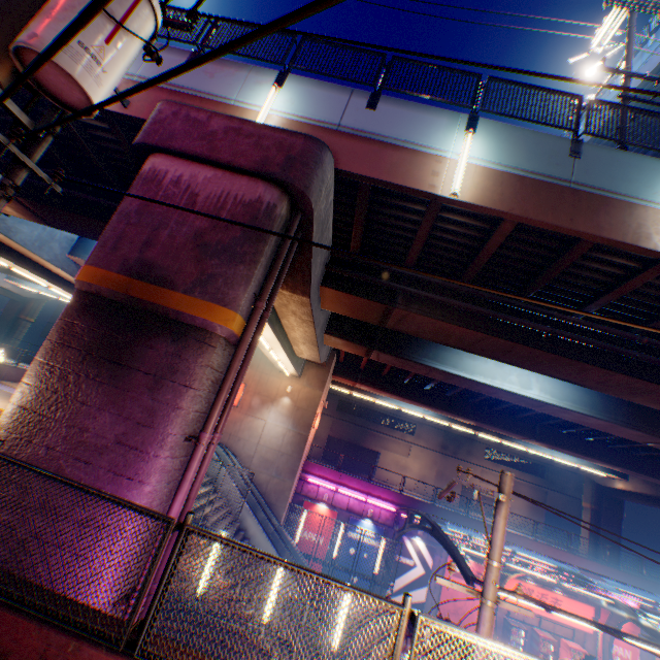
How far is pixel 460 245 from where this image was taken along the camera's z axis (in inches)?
370

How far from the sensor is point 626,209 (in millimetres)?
7430

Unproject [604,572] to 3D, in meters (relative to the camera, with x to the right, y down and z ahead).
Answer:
(19.17, 16.94, 23.02)

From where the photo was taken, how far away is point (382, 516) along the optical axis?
2409 cm

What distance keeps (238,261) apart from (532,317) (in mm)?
9074

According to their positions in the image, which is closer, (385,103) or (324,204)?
(324,204)

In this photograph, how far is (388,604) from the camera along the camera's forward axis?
10.8 feet

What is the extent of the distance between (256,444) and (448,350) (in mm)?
13718

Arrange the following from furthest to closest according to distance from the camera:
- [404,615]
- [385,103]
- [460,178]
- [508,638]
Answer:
1. [508,638]
2. [385,103]
3. [460,178]
4. [404,615]

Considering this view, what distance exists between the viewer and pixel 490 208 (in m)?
7.46

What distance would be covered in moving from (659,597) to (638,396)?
17.2m

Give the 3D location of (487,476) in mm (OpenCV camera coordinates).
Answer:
(21028, 19649, 44125)

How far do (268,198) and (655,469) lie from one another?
33.3m

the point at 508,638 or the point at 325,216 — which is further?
the point at 508,638

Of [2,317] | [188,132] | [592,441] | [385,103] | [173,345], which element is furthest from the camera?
[2,317]

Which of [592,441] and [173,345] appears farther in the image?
[592,441]

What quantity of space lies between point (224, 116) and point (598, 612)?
34.7 meters

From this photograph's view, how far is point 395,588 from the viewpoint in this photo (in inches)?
893

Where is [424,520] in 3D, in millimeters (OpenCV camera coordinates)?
(5080, 10243, 17766)

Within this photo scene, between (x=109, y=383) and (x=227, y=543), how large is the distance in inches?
146

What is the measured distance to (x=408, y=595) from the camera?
345cm

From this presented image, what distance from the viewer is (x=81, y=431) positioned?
541 cm

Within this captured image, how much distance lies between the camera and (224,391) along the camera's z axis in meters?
6.03
